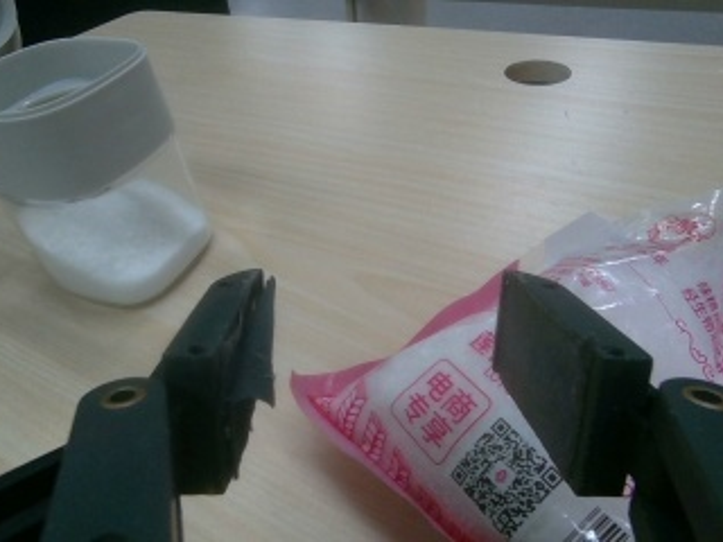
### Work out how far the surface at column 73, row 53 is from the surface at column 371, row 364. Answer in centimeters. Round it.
about 20 cm

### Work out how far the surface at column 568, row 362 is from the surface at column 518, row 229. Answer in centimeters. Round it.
about 19 cm

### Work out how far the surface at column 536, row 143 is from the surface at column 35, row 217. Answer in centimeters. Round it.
about 28 cm

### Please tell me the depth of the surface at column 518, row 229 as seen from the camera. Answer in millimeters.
about 256 mm

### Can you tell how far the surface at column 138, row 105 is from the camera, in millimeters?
about 195 mm

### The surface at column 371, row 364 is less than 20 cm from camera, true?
yep

